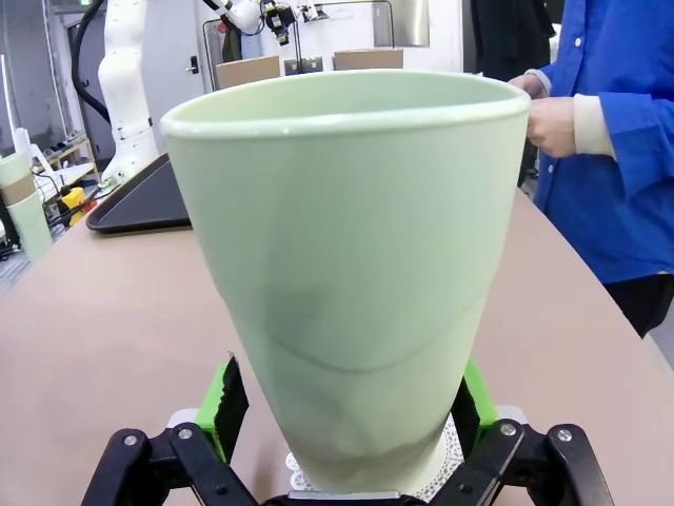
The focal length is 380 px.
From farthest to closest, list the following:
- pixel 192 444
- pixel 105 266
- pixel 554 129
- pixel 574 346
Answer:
pixel 554 129 > pixel 105 266 > pixel 574 346 > pixel 192 444

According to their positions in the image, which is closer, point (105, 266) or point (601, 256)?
point (105, 266)

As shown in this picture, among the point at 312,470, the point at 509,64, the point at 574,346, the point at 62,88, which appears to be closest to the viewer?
the point at 312,470

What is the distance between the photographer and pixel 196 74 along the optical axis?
3605 mm

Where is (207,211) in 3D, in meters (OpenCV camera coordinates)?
(-0.023, -0.009, 0.065)

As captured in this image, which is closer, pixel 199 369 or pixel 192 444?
pixel 192 444

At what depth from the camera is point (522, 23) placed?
5.378 ft

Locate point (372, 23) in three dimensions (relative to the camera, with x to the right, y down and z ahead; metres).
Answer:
(0.349, -2.444, 3.410)

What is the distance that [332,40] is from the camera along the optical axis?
347.8 cm

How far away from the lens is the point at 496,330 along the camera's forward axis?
0.765ft

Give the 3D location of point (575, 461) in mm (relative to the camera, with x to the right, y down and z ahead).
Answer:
(59, 49, 73)

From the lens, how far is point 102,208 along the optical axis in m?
0.451

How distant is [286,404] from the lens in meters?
0.097

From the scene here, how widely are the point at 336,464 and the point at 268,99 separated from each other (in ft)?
0.376

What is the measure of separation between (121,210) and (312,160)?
0.501m

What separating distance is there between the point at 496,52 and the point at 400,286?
234.3 cm

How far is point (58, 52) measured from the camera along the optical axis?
9.974 feet

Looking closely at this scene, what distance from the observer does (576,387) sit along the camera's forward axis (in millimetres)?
185

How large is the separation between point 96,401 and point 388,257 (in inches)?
9.14

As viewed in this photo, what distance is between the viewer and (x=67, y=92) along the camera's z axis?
11.017ft

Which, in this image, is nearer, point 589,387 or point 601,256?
point 589,387

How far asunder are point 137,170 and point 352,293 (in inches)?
38.82

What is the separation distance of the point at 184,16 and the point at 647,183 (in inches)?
169.15
